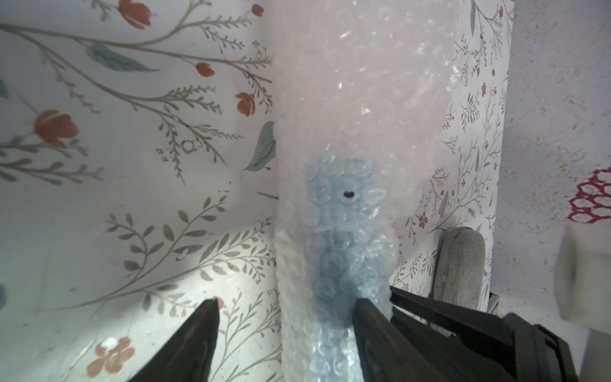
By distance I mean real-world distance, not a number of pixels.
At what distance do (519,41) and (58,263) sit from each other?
623 millimetres

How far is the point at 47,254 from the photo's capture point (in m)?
0.08

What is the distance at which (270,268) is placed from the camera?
13.5 cm

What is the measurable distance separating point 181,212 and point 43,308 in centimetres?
5.7

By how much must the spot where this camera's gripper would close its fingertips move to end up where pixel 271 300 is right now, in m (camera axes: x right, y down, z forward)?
(-0.013, 0.018, 0.044)

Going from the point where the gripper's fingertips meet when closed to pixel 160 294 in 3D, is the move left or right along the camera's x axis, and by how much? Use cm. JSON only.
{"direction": "left", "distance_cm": 6.2}

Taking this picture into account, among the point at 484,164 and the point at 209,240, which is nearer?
the point at 209,240

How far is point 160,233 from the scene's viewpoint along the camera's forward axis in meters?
0.10

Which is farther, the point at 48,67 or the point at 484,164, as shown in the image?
the point at 484,164

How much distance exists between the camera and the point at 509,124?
1.295 feet

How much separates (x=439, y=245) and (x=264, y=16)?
302 millimetres

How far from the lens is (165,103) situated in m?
0.10

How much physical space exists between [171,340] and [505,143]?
22.44 inches

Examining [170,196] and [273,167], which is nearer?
[170,196]

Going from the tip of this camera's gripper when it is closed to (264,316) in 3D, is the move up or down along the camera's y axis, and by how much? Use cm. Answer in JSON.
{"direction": "down", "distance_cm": 2.6}

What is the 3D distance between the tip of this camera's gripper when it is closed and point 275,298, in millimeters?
50

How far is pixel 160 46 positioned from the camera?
9.2 cm

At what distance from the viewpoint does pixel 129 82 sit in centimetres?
8.8

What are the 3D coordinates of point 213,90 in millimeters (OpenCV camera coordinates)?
(-39, -46, 107)

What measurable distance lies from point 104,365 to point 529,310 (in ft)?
2.18

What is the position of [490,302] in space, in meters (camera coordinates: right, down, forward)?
(0.427, 0.226, 0.454)

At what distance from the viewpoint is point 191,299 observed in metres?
0.11

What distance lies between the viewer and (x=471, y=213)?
32.3cm

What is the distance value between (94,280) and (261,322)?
9.1 cm

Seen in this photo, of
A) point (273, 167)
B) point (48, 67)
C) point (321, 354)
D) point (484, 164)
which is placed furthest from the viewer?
point (484, 164)

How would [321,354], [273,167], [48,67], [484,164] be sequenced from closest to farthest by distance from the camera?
[48,67], [321,354], [273,167], [484,164]

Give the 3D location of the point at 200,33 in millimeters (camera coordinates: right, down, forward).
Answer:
(-43, -69, 101)
